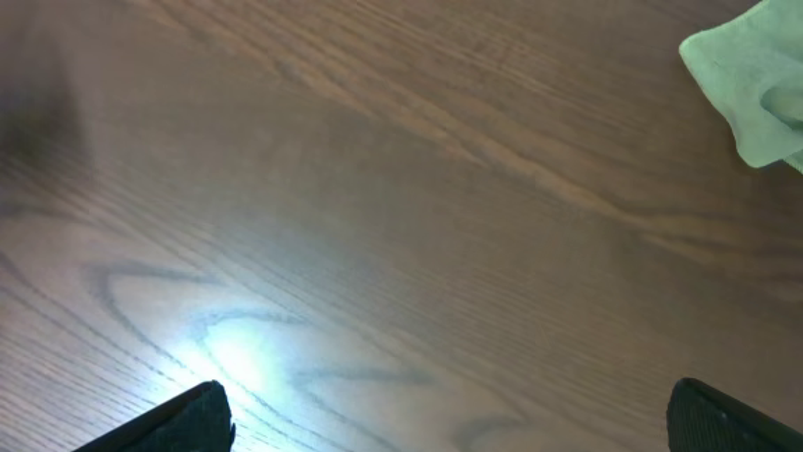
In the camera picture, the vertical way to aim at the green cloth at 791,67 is up.
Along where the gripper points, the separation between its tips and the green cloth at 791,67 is 317 mm.
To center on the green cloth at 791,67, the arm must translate right.
